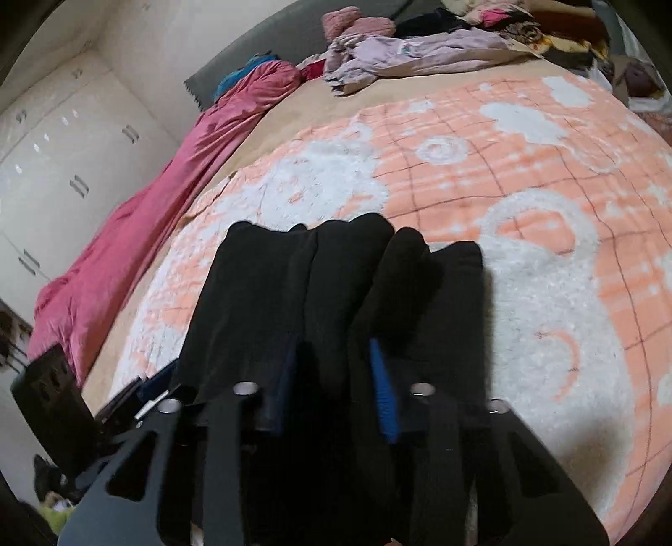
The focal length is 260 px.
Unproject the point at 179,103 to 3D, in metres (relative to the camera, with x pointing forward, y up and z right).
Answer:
(1.757, 1.690, -1.518)

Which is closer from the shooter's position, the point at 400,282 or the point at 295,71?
the point at 400,282

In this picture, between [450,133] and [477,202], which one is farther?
[450,133]

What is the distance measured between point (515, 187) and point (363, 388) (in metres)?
0.20

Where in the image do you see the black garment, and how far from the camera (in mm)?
(336, 273), 151 mm

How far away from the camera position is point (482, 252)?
15.6 centimetres

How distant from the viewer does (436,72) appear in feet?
1.37

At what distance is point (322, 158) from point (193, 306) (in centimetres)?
27.6

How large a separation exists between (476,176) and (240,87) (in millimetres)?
1415

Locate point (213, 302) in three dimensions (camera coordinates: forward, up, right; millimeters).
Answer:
(194, -21, -99)

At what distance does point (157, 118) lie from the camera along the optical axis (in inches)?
73.76

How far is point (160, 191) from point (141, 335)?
50.8 centimetres

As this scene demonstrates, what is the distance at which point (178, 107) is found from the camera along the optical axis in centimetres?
179.0

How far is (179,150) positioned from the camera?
2.370 feet

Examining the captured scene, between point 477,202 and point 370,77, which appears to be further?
point 370,77

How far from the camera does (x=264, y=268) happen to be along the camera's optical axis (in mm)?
195

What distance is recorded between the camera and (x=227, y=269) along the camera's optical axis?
205 millimetres

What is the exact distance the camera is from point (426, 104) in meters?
0.33
